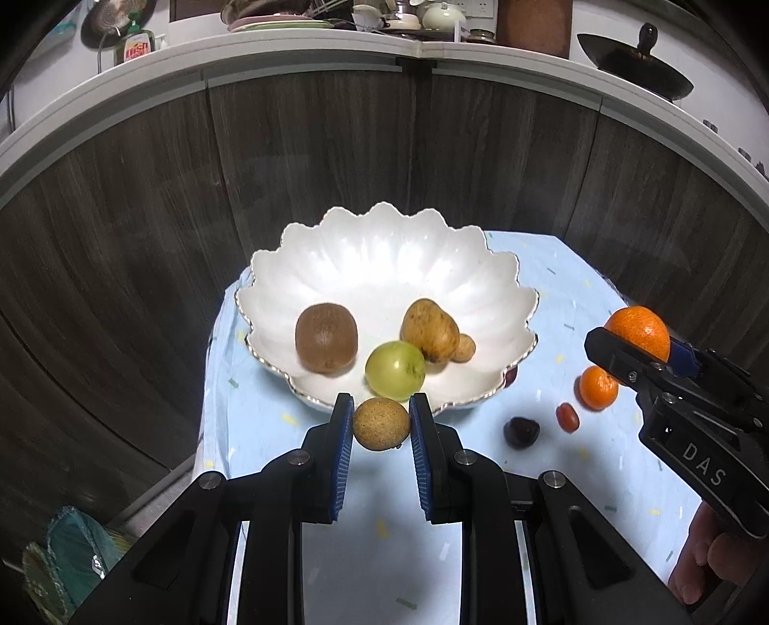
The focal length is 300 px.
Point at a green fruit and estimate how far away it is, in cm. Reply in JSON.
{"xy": [396, 363], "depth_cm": 22.1}
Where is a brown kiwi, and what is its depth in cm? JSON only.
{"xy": [327, 328], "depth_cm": 23.5}
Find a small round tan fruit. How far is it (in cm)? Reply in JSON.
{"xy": [380, 419], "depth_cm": 10.5}
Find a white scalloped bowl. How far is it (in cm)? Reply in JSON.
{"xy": [383, 259], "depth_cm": 36.6}
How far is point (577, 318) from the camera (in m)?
0.324
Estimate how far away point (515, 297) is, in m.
0.275
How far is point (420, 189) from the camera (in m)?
0.654
